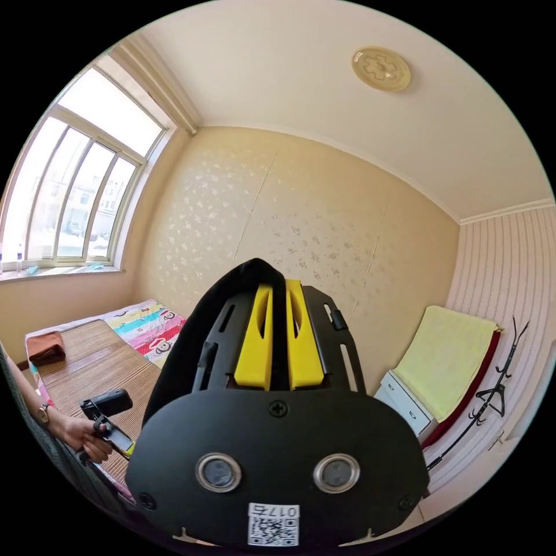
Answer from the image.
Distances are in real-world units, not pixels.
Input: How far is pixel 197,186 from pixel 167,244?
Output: About 72.1 centimetres.
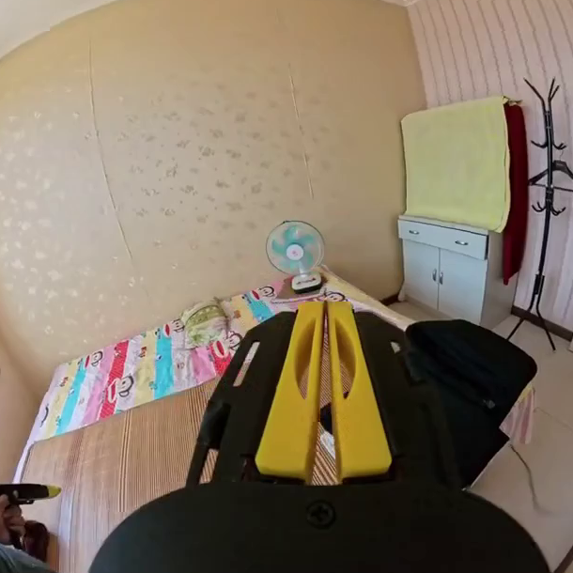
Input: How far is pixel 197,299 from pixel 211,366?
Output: About 62.4 centimetres.
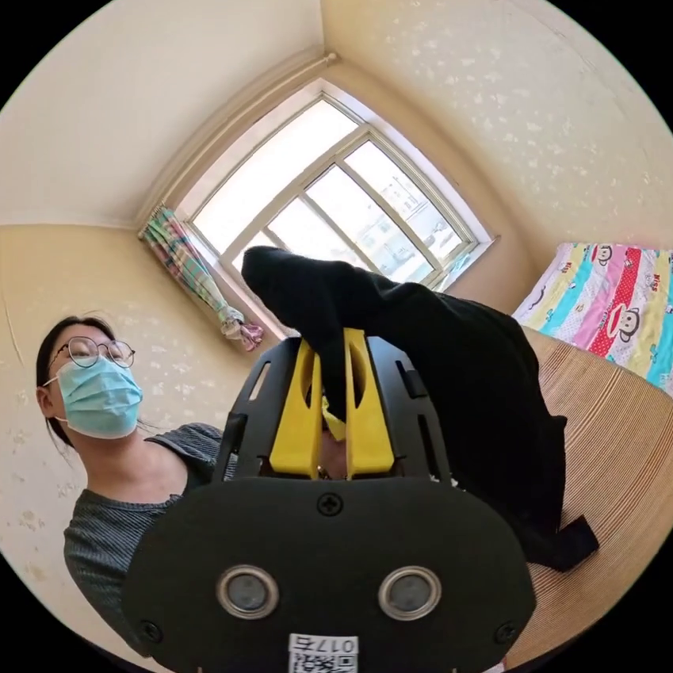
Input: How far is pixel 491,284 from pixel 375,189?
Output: About 109.1 centimetres.
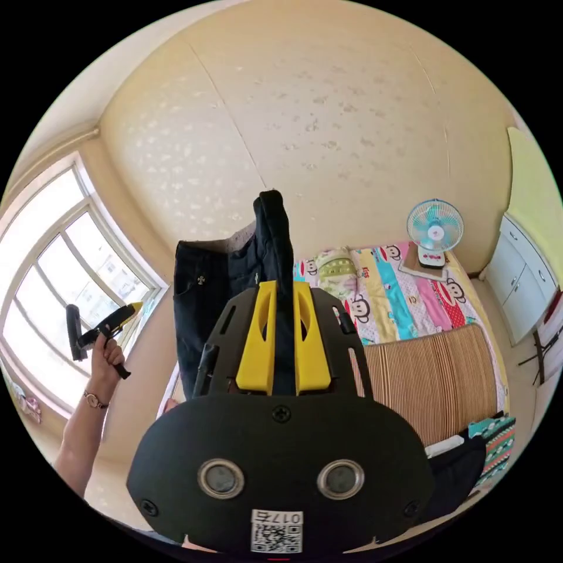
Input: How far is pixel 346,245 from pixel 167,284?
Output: About 168.4 centimetres.
